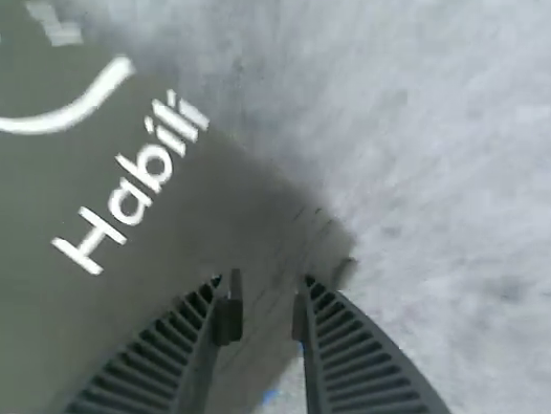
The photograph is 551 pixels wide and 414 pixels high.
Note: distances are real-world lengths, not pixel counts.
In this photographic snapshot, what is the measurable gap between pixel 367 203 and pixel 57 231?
0.432 ft

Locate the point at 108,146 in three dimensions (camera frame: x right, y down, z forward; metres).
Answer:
(-0.062, -0.022, 0.174)

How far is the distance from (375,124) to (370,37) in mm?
44

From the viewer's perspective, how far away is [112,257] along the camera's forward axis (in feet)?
0.582

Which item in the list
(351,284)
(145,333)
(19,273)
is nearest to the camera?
(145,333)

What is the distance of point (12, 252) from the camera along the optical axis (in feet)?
0.556

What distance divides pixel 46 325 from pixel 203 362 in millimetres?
94

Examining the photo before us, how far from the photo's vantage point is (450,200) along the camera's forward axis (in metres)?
0.224

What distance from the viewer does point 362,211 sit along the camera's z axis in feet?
0.720

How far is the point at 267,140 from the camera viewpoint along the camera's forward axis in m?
0.219

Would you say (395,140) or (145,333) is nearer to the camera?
(145,333)

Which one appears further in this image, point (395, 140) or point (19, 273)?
point (395, 140)

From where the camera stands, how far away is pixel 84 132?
0.173m

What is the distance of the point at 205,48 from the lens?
8.73 inches

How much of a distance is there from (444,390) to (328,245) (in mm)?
83

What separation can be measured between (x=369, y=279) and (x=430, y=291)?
29 millimetres

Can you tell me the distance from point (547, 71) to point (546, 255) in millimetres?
92

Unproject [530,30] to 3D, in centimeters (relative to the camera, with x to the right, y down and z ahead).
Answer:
(12.9, -8.9, 24.0)

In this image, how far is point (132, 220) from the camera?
0.586 feet

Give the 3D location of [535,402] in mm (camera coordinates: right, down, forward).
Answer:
(118, 89, 215)

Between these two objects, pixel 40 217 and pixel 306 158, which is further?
pixel 306 158

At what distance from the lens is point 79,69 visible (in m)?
0.173

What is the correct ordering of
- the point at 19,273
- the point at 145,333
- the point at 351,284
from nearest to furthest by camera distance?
the point at 145,333 < the point at 19,273 < the point at 351,284
